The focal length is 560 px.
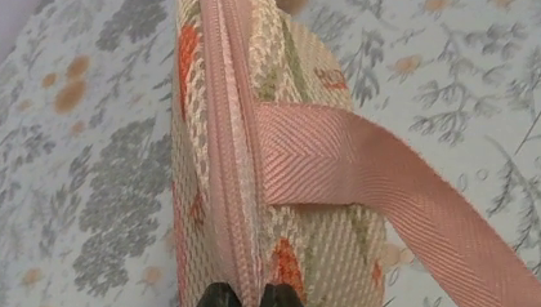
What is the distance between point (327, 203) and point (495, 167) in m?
0.236

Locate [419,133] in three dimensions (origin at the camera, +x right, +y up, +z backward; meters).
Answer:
(0.092, 0.013, -0.354)

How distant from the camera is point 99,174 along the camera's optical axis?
1.524 feet

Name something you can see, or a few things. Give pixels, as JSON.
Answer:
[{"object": "pink strap", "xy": [414, 218]}]

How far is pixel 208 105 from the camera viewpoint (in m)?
0.105

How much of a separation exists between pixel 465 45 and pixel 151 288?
26.6 centimetres

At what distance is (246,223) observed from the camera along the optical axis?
94 mm

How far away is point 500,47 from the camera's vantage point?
1.187 ft

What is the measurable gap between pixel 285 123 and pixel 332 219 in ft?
0.079

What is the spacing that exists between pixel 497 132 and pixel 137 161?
0.271 meters

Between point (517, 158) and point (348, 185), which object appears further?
point (517, 158)

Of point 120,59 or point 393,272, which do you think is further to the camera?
point 120,59

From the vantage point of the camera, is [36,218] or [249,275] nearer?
[249,275]

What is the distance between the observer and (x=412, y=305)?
0.989ft

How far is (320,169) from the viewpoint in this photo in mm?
113

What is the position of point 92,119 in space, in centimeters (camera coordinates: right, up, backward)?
(-16.7, 3.2, -51.2)

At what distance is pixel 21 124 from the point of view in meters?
0.562

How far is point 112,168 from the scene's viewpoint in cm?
46.2
